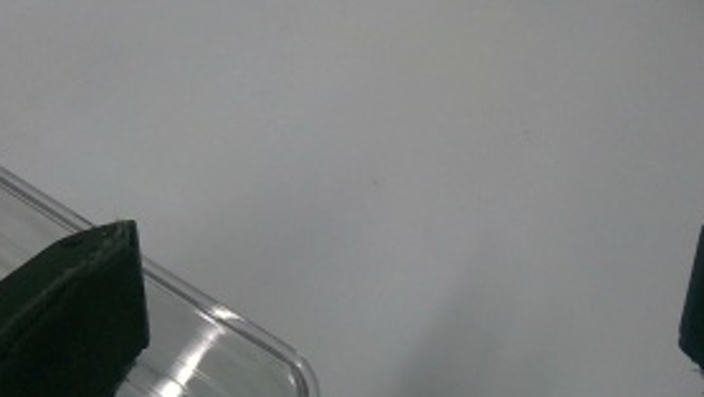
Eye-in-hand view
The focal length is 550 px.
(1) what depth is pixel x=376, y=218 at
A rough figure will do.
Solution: Maybe 0.21m.
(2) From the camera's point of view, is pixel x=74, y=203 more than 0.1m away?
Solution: Yes
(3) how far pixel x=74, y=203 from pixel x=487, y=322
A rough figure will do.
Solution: About 0.15m apart.
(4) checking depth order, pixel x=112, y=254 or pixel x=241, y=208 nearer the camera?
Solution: I'd say pixel x=112, y=254.
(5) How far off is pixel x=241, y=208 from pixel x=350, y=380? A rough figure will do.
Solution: Somewhere around 0.08m.
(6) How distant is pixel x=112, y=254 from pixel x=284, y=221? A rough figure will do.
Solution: The distance is about 0.13m.
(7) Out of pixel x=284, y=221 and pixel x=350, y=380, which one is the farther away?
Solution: It's pixel x=284, y=221.
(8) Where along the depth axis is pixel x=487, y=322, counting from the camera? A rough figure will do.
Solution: Close to 0.18m.
